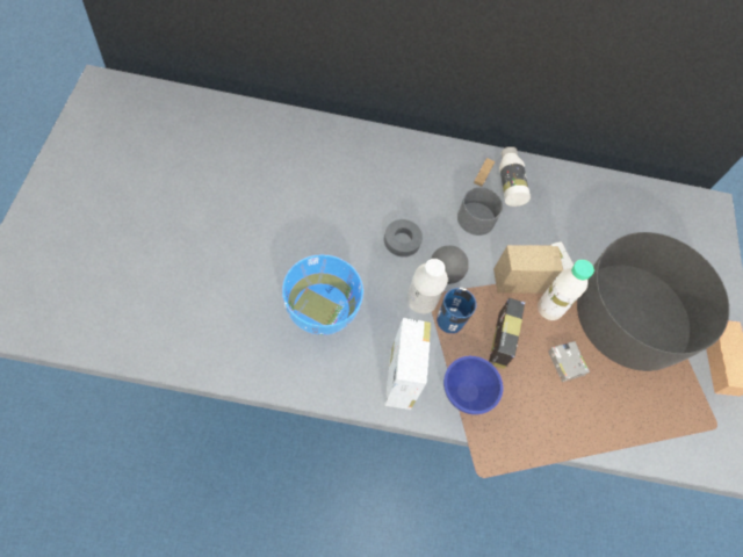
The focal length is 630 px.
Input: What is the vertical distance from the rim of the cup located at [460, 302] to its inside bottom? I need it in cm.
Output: approx. 6.6 centimetres
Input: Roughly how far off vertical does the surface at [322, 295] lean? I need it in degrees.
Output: approx. 90°
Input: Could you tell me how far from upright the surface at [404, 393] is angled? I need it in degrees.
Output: approx. 0°
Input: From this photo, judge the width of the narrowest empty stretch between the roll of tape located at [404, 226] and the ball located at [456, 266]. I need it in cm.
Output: approx. 3.3 centimetres
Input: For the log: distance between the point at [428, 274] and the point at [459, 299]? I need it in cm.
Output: approx. 9.8 centimetres
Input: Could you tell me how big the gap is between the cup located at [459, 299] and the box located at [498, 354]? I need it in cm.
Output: approx. 5.1 centimetres
